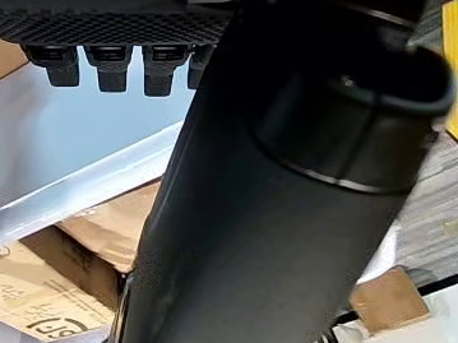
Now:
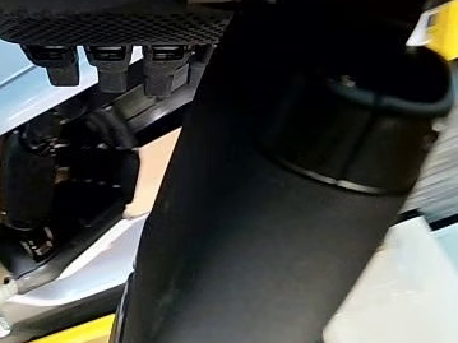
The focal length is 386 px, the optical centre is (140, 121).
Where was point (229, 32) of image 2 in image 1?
on the gripper
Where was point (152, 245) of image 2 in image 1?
on the gripper
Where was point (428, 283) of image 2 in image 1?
out of view
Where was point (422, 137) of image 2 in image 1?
on the gripper
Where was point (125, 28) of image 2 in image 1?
on the gripper
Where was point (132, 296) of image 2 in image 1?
on the gripper
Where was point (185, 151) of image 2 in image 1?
on the gripper
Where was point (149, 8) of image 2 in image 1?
on the gripper
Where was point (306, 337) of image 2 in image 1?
on the gripper
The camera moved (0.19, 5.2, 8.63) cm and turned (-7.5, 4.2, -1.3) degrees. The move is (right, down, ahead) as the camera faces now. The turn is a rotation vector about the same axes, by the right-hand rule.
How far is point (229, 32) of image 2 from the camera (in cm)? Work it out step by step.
In image 1: it moves with the camera, so can't triangulate
Depth ≈ 6.1 cm
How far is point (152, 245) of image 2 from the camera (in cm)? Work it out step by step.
In image 1: it moves with the camera, so can't triangulate
Depth ≈ 7.5 cm
